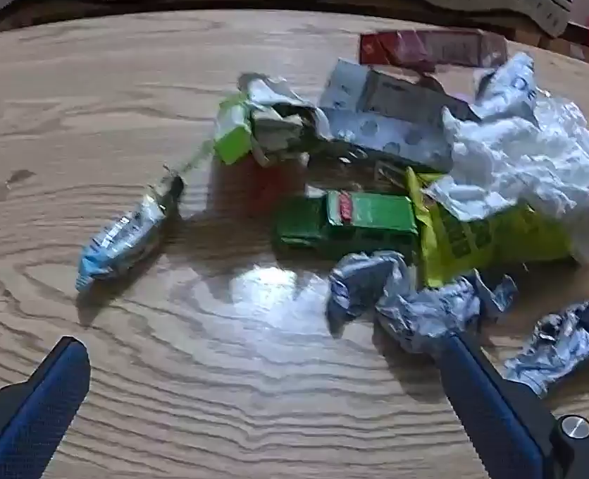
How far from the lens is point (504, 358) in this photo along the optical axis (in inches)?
8.12

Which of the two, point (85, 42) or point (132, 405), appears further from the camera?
point (85, 42)

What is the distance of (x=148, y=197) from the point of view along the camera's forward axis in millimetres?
229

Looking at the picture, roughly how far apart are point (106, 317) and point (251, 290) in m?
0.076

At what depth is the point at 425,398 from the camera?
191mm

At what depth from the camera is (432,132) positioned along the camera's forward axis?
0.267m

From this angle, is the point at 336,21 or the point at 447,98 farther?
the point at 336,21

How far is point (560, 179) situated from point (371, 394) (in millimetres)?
150

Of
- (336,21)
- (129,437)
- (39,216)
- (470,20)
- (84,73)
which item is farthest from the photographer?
(470,20)

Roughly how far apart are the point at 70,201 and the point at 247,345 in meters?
0.146

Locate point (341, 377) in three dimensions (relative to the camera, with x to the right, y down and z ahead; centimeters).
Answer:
(2.3, 6.4, 19.5)

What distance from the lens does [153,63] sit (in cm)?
35.9

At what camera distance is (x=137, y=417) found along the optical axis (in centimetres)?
17.2

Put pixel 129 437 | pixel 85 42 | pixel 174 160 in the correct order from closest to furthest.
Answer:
pixel 129 437 < pixel 174 160 < pixel 85 42

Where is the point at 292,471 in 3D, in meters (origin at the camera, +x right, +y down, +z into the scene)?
(0.001, 0.098, 0.165)

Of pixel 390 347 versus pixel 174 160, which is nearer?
pixel 390 347

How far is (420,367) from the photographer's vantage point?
201 mm

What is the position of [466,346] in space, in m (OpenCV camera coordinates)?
(0.044, 0.027, 0.102)

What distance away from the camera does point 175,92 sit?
0.329 meters

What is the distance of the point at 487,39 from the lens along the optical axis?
0.244 meters

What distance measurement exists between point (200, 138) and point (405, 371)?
0.669ft

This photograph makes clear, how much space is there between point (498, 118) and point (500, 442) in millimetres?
194
